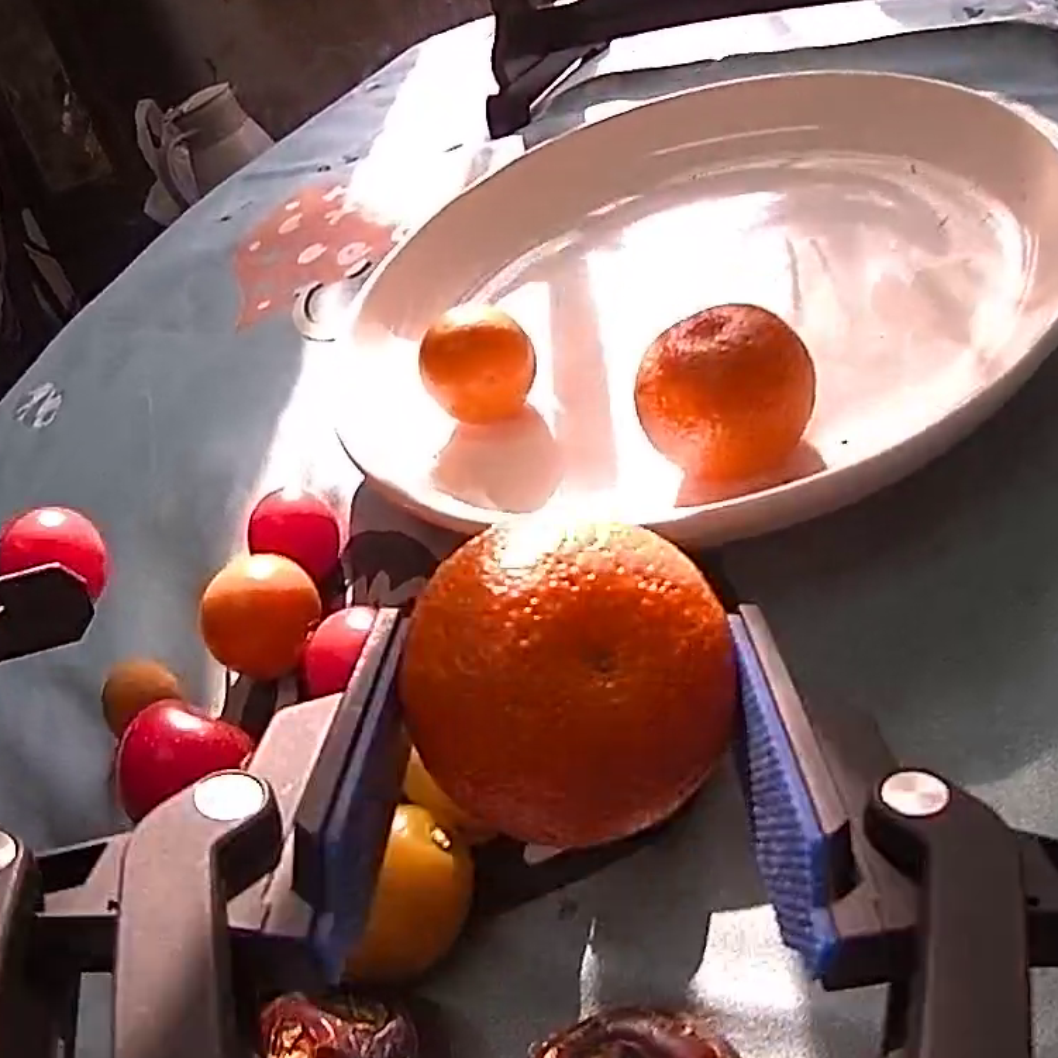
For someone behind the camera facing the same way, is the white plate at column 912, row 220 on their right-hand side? yes
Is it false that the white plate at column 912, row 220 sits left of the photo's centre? yes
